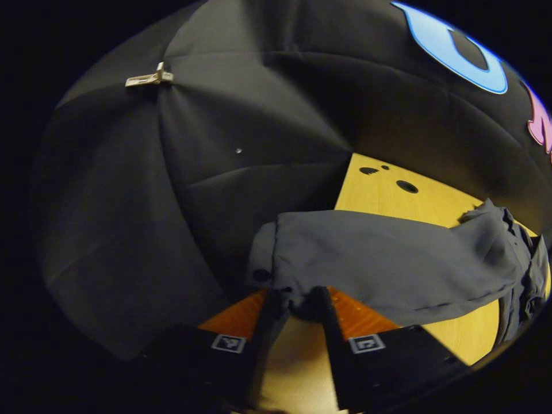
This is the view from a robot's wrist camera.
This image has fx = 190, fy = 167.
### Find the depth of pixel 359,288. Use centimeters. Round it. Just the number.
13

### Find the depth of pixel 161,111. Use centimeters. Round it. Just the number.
28

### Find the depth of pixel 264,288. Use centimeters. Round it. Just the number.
13

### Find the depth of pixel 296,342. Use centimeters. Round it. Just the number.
10

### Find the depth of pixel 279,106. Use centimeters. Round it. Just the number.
36

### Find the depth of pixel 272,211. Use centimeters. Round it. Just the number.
51

